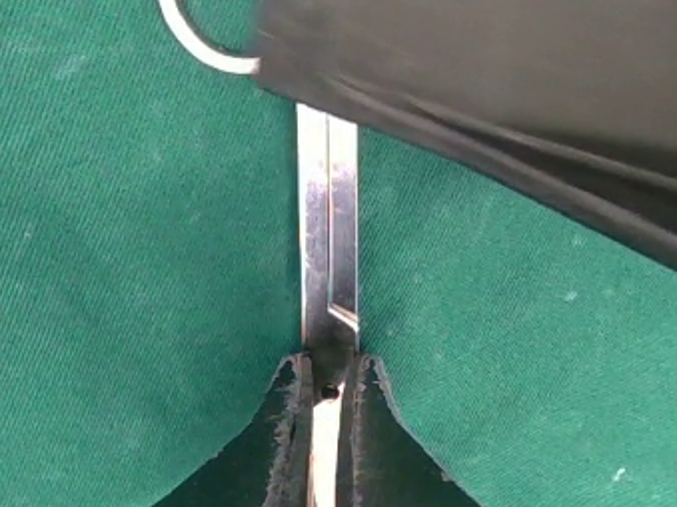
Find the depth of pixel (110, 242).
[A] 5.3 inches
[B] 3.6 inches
A
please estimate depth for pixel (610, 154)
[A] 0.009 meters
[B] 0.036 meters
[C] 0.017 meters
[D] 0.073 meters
D
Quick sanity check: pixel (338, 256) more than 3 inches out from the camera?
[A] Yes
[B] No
A
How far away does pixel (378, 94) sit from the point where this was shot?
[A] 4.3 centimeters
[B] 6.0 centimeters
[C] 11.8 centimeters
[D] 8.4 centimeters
D
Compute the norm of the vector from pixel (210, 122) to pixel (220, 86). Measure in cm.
0.6 centimeters
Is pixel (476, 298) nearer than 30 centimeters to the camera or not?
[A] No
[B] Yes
B
